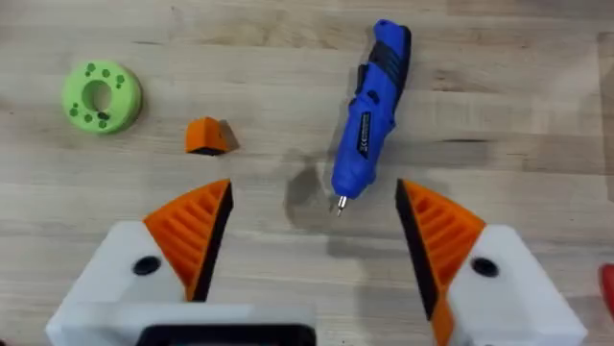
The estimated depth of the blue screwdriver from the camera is 386 mm.
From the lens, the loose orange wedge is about 363 mm away.
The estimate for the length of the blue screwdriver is 201 mm.
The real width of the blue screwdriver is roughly 53 mm.
